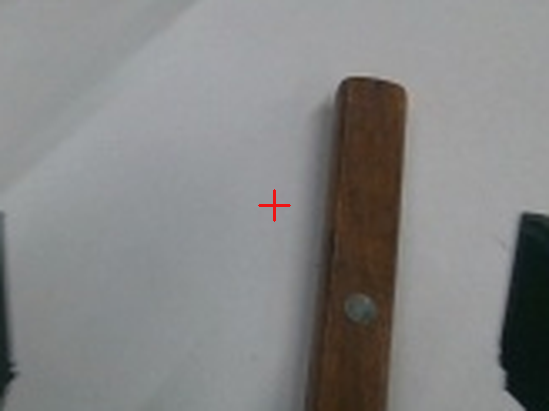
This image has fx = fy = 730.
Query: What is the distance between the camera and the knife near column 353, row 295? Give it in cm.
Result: Relative to the camera, the knife near column 353, row 295 sits at a depth of 14 centimetres.
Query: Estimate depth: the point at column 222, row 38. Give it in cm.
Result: In this image, the depth of the point at column 222, row 38 is roughly 19 centimetres.
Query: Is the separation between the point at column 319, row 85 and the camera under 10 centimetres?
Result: no
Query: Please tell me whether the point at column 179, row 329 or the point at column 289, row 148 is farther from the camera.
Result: Between the point at column 289, row 148 and the point at column 179, row 329, the one that lies farther from the camera is the point at column 289, row 148.
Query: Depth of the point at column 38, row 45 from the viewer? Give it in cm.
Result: The point at column 38, row 45 is at a depth of 18 centimetres.
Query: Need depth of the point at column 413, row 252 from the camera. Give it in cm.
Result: From the viewpoint of this photo, the point at column 413, row 252 is 16 centimetres away.
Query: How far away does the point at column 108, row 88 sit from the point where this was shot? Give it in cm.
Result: The camera sees the point at column 108, row 88 at a depth of 18 centimetres.
